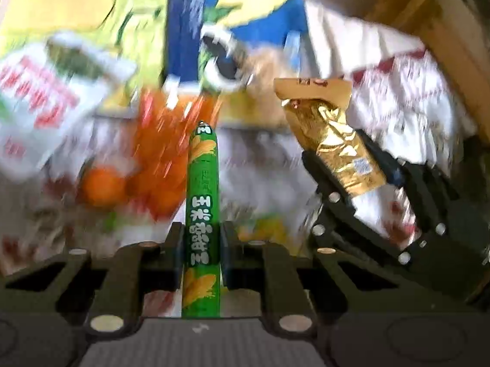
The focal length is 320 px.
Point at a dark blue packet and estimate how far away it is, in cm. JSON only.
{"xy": [185, 25], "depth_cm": 32.7}
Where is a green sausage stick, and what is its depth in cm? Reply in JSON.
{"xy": [202, 198], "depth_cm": 15.6}
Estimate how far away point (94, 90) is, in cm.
24.1
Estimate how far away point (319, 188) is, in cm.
21.0
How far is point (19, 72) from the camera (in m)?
0.217
